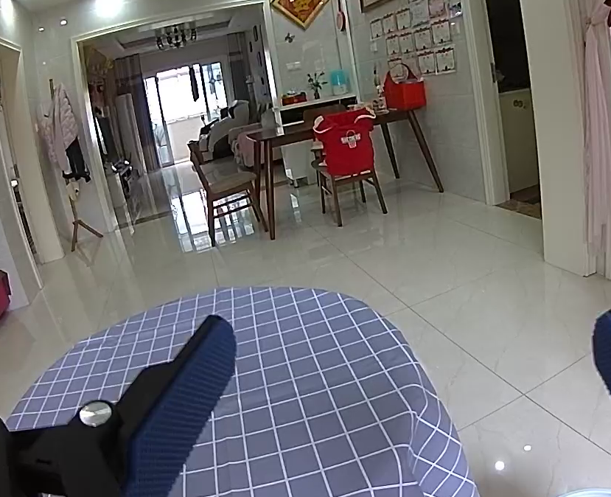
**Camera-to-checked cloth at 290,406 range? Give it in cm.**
46 cm

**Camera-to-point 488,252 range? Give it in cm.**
225 cm

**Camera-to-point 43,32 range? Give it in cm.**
373 cm

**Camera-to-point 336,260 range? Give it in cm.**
264 cm

